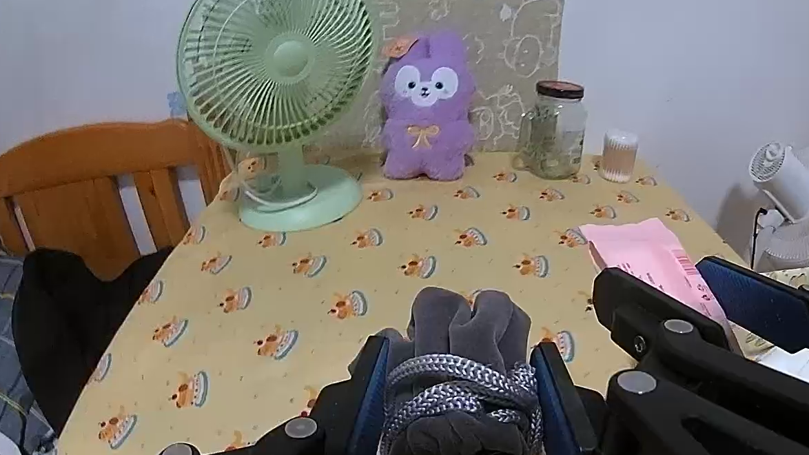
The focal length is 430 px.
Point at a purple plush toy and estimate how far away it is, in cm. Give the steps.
Location: (428, 85)
Opposite edges: (384, 105), (468, 105)
Span in the image = 468 − 384 = 84 px
Real span ≈ 12.3 cm
Depth = focal length × real span / span in the image = 430 × 12.3 / 84 = 63.0 cm
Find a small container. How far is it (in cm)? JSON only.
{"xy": [550, 132], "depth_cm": 59.9}
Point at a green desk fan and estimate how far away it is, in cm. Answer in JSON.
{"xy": [275, 48], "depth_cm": 34.2}
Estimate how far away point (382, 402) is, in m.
0.091
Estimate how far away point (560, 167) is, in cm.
62.2
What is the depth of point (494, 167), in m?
0.666
